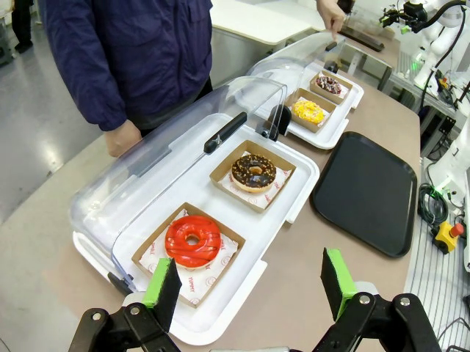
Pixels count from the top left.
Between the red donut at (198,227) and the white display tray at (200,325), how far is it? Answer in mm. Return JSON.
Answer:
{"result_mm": 160}
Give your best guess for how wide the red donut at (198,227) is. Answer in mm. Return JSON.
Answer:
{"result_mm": 91}
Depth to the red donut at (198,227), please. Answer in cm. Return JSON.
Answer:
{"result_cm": 43.3}
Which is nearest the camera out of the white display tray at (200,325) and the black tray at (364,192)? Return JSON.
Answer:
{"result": "white display tray"}
